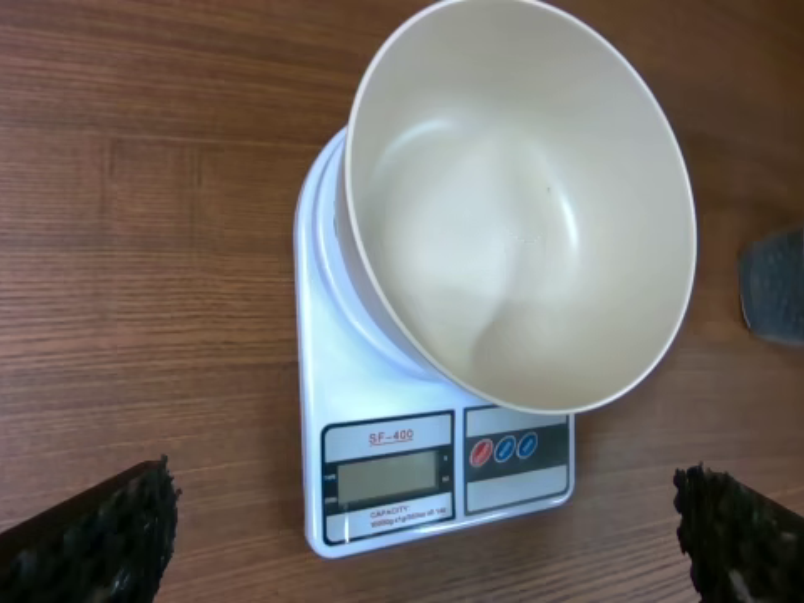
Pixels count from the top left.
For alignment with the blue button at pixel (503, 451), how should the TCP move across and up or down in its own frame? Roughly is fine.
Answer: right: 34 millimetres; down: 125 millimetres
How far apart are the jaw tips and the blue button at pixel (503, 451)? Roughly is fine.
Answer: 201 millimetres
